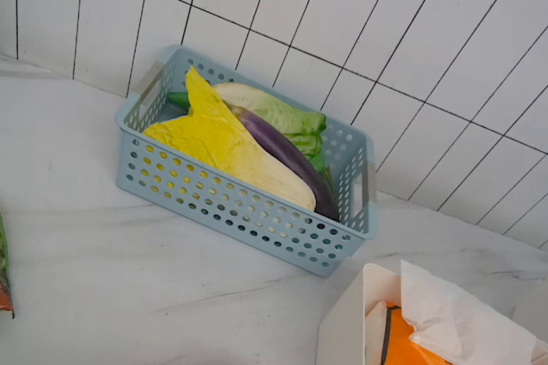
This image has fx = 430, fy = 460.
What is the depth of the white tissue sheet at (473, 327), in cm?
37.1
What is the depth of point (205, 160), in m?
0.440
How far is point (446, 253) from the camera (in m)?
0.631
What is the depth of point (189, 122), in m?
0.434
